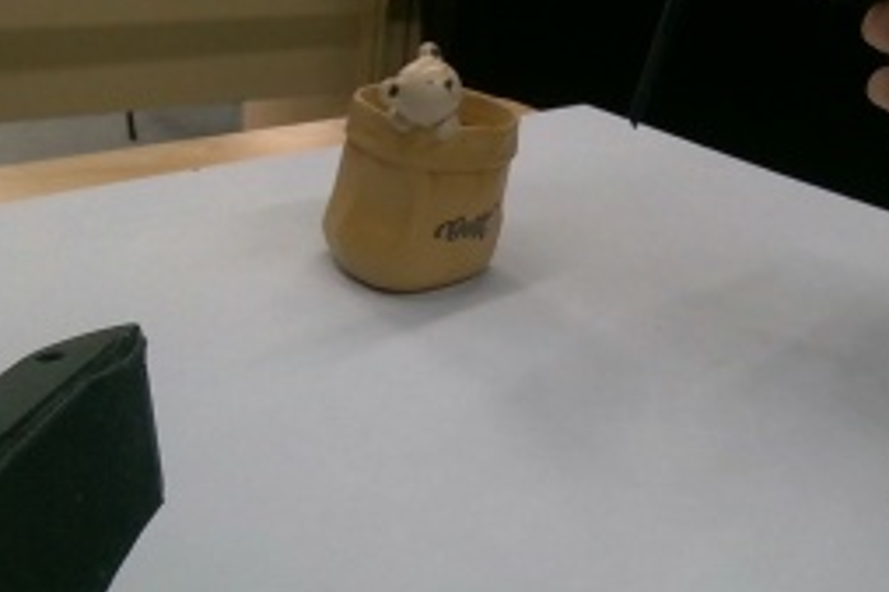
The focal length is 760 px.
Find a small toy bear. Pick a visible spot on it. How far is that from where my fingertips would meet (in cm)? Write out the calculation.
Where the fingertips would meet: at (518, 356), depth ~ 11.2 cm
Small toy bear: at (421, 89), depth ~ 29.5 cm
Forward = object depth - fingertip depth = 29.5 - 11.2 = 18.3 cm
Right of the fingertips ~ -2.1 cm
Down from the fingertips ~ -10.1 cm
Straight-line distance = sqrt(forward**2 + right**2 + down**2) = sqrt(18.3**2 + (-2.1)**2 + (-10.1)**2) = 21.0 cm
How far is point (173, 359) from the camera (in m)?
0.283
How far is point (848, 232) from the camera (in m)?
0.500
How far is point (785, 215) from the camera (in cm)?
51.5
